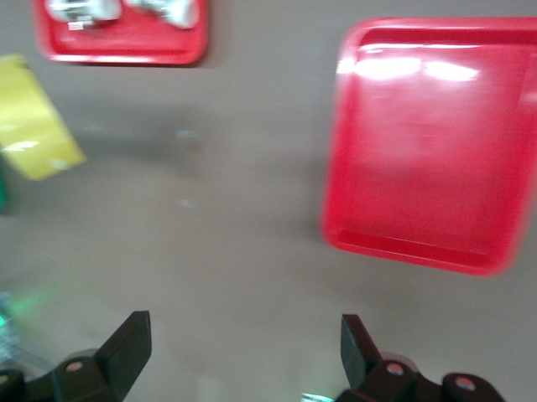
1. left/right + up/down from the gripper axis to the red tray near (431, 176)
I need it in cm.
Aligning the claw with the red tray near (431, 176) in the gripper's own frame takes 25.1 centimetres to the right and 6.1 centimetres up.
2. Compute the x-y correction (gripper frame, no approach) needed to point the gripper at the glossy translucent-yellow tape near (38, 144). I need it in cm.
The gripper should go 19.9 centimetres to the left and 9.7 centimetres up.
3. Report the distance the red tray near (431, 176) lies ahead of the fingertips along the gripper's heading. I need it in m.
0.319 metres or so.
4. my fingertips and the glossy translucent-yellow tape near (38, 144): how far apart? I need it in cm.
I'd put it at 26.3 centimetres.
